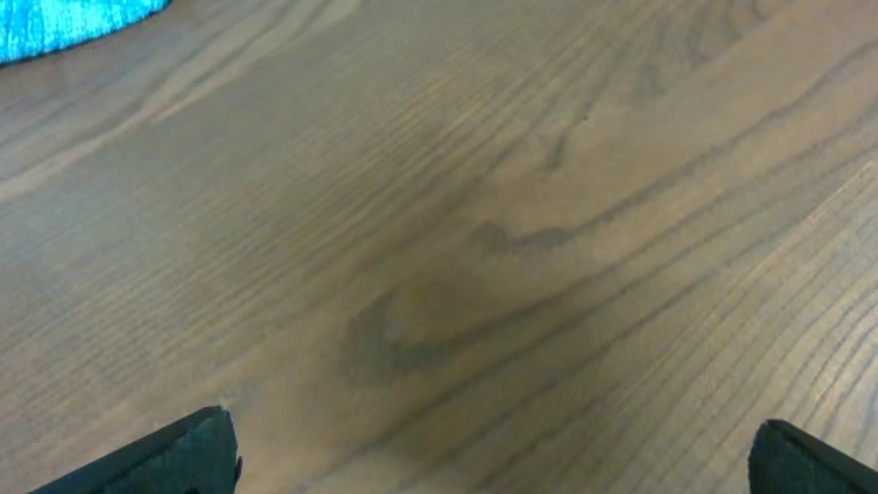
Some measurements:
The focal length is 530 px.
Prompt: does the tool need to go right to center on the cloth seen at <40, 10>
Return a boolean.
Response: False

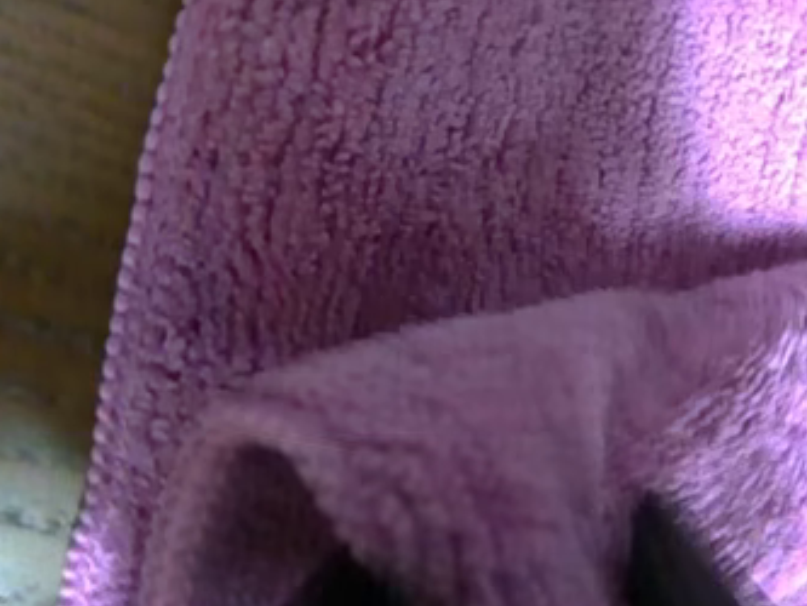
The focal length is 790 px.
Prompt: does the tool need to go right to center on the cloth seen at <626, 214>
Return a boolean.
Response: True

